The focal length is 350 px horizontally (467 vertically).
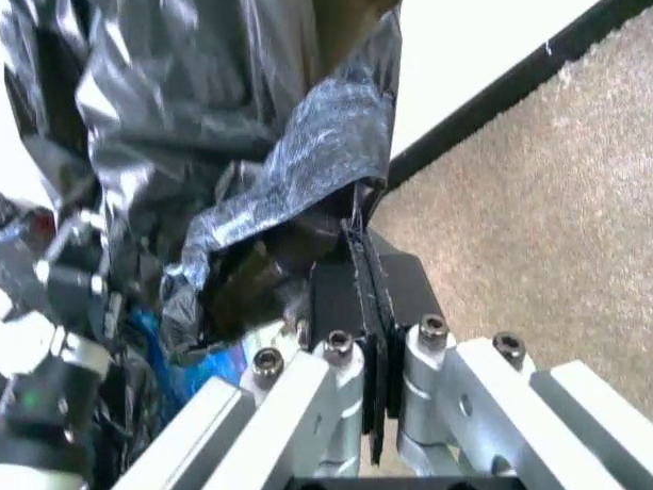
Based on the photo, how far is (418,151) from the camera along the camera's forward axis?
624 mm

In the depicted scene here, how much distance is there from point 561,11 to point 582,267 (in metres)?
0.263

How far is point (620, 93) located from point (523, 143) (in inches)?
4.61

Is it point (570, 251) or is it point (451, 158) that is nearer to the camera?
point (570, 251)

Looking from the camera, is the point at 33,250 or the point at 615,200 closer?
the point at 615,200

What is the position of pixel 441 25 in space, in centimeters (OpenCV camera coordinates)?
(15.6, -22.5, 47.5)

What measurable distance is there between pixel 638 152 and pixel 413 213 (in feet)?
1.000

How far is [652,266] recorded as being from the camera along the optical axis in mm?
399

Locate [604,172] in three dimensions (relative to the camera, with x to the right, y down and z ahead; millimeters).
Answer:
(358, -71, 454)

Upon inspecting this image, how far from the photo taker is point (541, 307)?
18.04 inches

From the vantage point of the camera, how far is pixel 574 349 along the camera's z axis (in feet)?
1.390

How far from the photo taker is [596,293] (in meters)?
0.425

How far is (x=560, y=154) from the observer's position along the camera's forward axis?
0.494 meters

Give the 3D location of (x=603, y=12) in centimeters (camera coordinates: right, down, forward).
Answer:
(37.5, -23.6, 47.7)

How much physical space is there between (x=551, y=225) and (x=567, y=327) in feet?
0.349

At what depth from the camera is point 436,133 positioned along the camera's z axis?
0.601 metres

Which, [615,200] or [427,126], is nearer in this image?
[615,200]

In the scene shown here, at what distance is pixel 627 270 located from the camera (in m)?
0.412

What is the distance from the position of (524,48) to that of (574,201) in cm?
18.1

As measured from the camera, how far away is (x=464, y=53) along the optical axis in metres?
0.507

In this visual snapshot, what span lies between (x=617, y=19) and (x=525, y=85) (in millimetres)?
117
